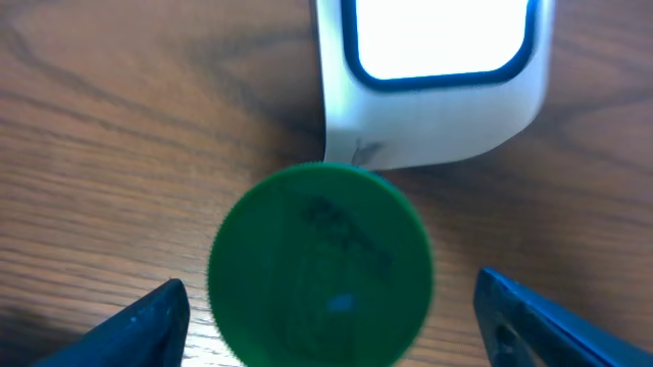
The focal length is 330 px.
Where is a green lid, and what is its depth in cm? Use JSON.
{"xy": [320, 276], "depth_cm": 9.7}
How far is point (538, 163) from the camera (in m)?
0.192
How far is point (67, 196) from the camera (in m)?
0.168
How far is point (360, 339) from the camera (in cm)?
9.5
